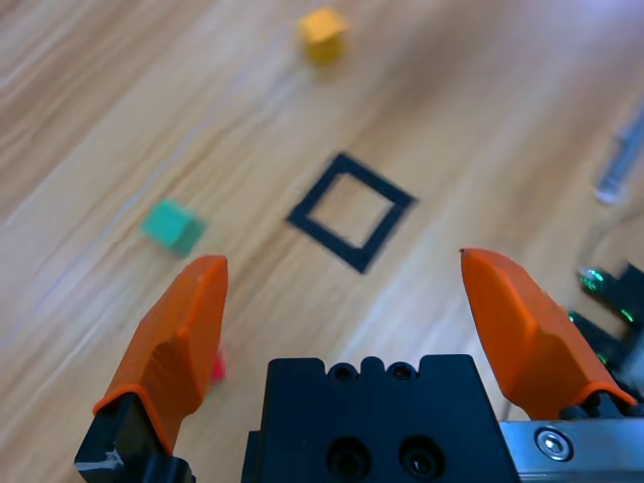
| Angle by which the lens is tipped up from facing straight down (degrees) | 17° |
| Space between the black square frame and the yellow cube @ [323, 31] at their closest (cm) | 12 cm |
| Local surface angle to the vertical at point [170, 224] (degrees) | 89° |
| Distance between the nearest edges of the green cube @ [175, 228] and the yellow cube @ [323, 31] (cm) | 23 cm |
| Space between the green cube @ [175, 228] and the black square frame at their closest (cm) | 8 cm |
